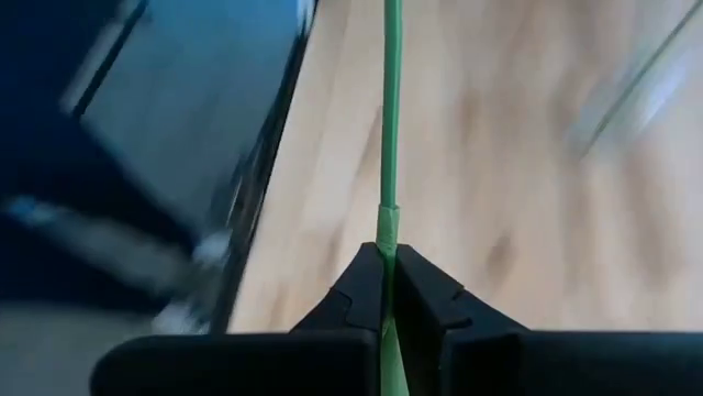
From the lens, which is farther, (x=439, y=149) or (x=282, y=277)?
(x=439, y=149)

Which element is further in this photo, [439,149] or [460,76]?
[460,76]

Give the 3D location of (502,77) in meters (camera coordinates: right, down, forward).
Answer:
(0.172, -0.144, 0.422)

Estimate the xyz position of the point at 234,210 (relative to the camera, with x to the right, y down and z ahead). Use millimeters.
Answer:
(-136, 13, 392)

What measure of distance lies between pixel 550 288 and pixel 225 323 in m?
0.302

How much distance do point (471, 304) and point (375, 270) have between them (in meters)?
0.024

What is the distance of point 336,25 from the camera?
504 mm

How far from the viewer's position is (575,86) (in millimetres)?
402

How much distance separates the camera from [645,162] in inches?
13.78

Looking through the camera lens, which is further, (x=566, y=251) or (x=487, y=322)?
(x=566, y=251)

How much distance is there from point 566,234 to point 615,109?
16.1 centimetres

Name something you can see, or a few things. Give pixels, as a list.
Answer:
- thin green stem (391, 110)

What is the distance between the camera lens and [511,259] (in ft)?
1.085

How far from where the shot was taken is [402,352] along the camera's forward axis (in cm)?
8.7

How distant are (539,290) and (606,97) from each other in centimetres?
23.5

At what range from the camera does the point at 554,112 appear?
0.390 metres

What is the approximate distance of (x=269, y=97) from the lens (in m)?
0.462

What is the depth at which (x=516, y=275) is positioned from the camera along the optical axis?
0.323 metres
